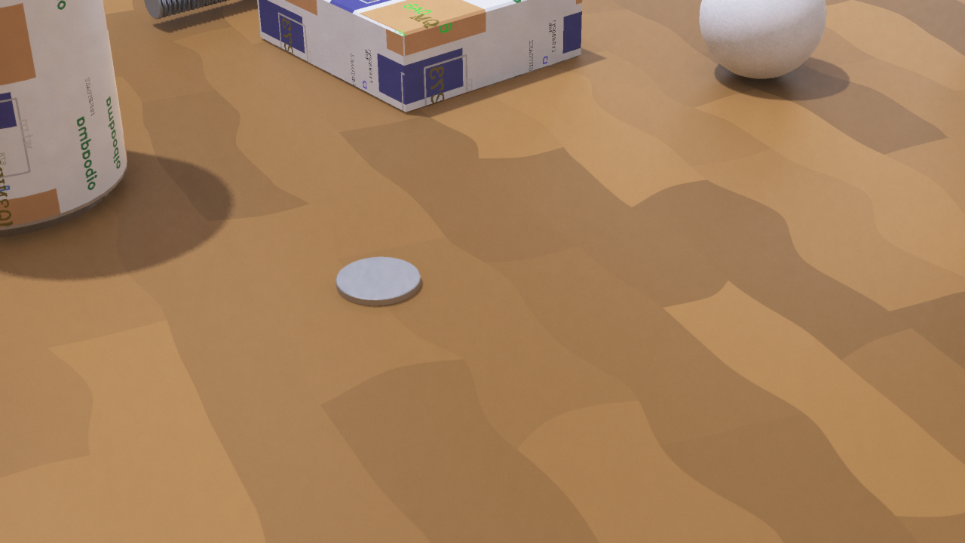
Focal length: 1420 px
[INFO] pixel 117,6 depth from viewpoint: 0.525 m
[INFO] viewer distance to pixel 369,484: 0.281 m
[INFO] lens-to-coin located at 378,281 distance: 0.345 m
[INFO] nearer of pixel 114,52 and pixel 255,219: pixel 255,219
